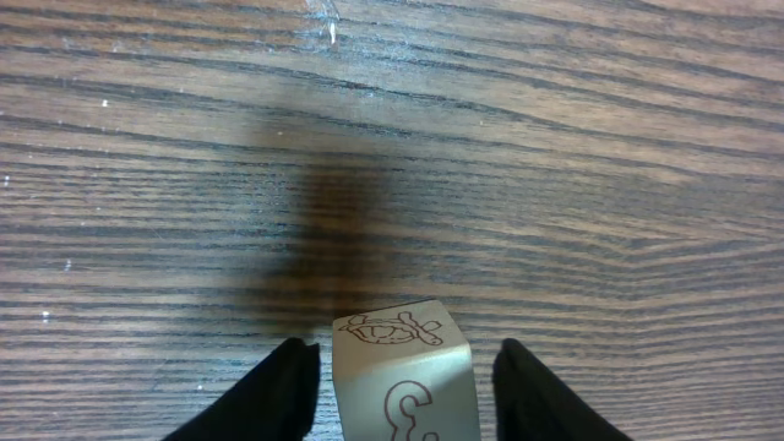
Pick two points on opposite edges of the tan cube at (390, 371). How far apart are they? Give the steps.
Real size: about 3.0 cm
Edge pixels: (333, 371), (473, 371)
Size in the image = 473 - 333 = 140 px
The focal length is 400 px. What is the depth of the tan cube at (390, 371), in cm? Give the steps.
Distance = focal length * real size / size in the image = 400 * 3.0 / 140 = 8.6 cm
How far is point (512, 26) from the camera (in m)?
0.105
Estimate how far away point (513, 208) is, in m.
0.114
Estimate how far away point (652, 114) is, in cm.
11.5
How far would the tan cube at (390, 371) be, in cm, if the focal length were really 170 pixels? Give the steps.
Distance = focal length * real size / size in the image = 170 * 3.0 / 140 = 3.6 cm
